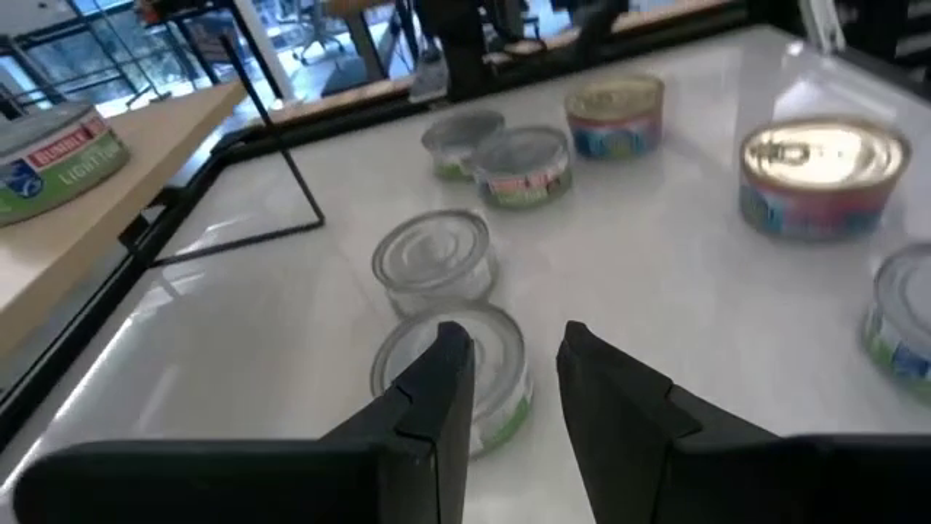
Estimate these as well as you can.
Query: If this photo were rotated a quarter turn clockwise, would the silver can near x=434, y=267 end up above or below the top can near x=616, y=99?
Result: above
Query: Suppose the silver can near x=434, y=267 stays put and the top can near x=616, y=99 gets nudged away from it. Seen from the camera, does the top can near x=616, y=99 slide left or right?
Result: right
